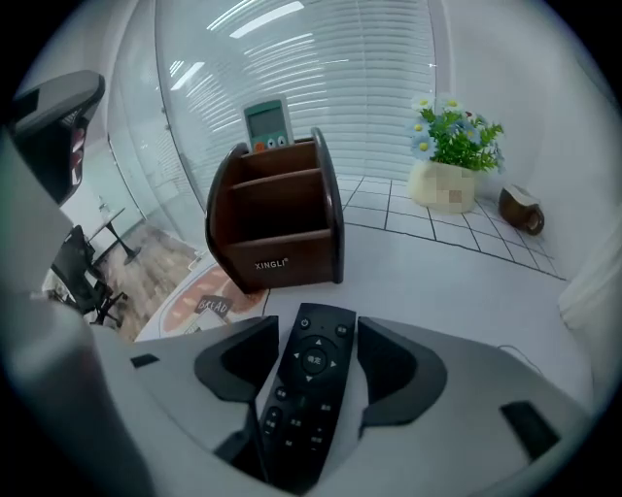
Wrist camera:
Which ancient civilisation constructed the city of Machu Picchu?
Machu Picchu was constructed by the Inca civilisation.

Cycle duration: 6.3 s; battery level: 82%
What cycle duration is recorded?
The recorded cycle duration is 6.3 s.

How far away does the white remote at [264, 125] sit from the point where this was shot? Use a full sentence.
Along the camera's viewing axis, the white remote at [264, 125] is 14 centimetres out.

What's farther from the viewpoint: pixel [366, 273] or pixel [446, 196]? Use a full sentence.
Measured from the camera, the farther of pixel [366, 273] and pixel [446, 196] is pixel [446, 196].

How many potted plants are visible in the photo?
There is one potted plant visible.

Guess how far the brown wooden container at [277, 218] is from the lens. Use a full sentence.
From the lens, the brown wooden container at [277, 218] is about 14 centimetres away.

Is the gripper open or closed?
Open, around the remote control.

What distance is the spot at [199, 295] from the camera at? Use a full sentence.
In this image, the depth of the spot at [199, 295] is roughly 14 centimetres.

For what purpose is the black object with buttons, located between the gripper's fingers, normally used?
It is a remote control, normally used to operate an electronic device from a distance.

